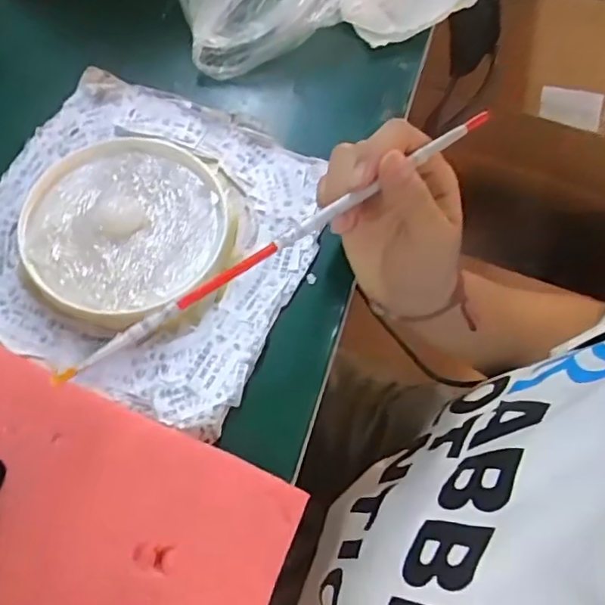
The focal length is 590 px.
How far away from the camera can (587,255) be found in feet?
3.549

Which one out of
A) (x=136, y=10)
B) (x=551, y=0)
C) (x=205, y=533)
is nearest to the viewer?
(x=205, y=533)

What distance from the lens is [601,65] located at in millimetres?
1032

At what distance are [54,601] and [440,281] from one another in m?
0.255

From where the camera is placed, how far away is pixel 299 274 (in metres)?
0.362

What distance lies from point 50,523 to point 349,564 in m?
0.166

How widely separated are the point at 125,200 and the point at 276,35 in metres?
0.170

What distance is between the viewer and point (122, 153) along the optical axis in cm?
37.4

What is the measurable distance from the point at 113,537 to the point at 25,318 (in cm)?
13.5

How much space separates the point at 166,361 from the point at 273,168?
0.476 ft

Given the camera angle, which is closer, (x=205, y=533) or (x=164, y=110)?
(x=205, y=533)

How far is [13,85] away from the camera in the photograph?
0.444 m

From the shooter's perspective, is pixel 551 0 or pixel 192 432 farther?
pixel 551 0

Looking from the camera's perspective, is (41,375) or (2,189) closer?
(41,375)

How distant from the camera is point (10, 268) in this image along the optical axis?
351 mm

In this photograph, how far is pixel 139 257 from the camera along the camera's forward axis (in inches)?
13.72

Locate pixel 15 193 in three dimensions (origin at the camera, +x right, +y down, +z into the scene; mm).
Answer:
(-181, -69, 374)

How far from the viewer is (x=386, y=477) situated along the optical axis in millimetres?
386

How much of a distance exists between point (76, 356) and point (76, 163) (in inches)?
4.82

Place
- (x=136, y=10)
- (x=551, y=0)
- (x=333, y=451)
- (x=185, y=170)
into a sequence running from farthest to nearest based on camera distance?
(x=551, y=0) → (x=333, y=451) → (x=136, y=10) → (x=185, y=170)

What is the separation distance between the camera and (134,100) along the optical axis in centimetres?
40.6

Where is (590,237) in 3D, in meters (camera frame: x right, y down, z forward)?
(0.511, -0.116, 1.054)

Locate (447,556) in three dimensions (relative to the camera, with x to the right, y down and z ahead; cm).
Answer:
(6.6, 11.5, 26.9)
